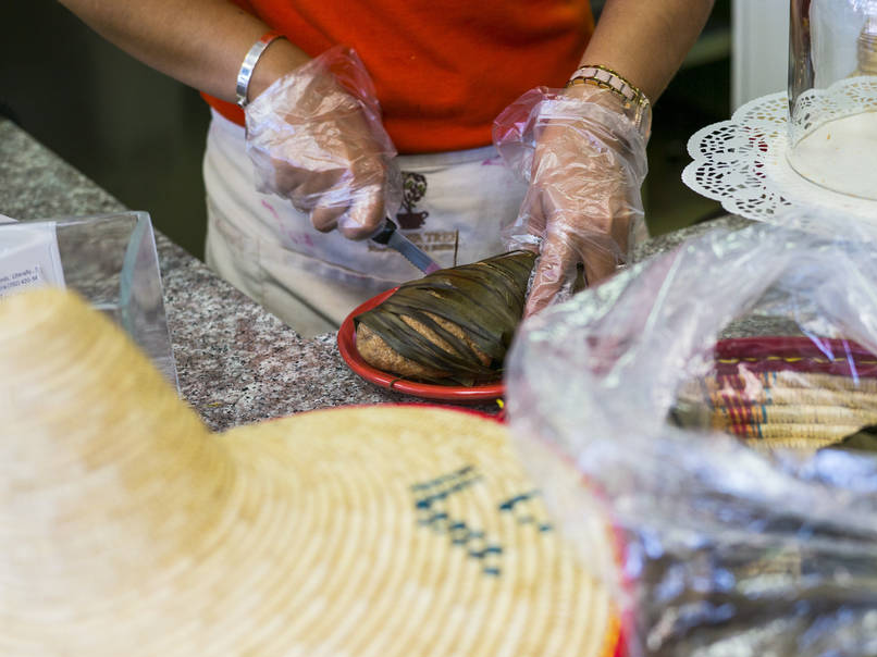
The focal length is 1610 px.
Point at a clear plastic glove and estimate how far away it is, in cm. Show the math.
Location: (575, 184)
Endpoints: (566, 298), (575, 88)
Span in pixels = √((575 − 566)² + (298 − 88)²) = 210 px
True span ≈ 17.0 cm
Distance from the camera = focal length × true span / span in pixels = 1610 × 17.0 / 210 = 130.3 cm
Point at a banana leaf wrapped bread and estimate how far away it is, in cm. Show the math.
Location: (448, 322)
Endpoints: (363, 359), (526, 287)
Span in pixels = √((526 − 363)² + (359 − 287)²) = 178 px
True span ≈ 13.0 cm
Distance from the camera = focal length × true span / span in pixels = 1610 × 13.0 / 178 = 117.6 cm
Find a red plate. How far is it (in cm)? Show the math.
Location: (396, 380)
Endpoints: (337, 332), (496, 398)
Span in pixels = √((496 − 337)² + (398 − 332)²) = 172 px
True span ≈ 12.3 cm
Distance from the camera = focal length × true span / span in pixels = 1610 × 12.3 / 172 = 115.1 cm
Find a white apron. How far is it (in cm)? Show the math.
Location: (334, 260)
Endpoints: (206, 245), (517, 212)
Span in pixels = √((517 − 206)² + (245 − 212)²) = 313 px
True span ≈ 28.8 cm
Distance from the camera = focal length × true span / span in pixels = 1610 × 28.8 / 313 = 148.1 cm
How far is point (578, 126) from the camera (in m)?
1.32
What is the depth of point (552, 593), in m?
0.83
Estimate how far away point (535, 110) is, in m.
1.34
